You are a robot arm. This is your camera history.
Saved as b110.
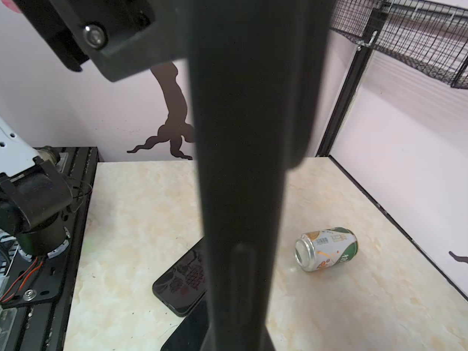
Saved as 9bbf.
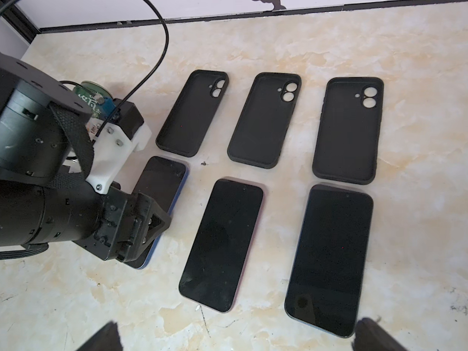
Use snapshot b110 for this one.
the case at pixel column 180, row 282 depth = 0.417 metres
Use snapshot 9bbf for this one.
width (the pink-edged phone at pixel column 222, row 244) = 0.069 metres
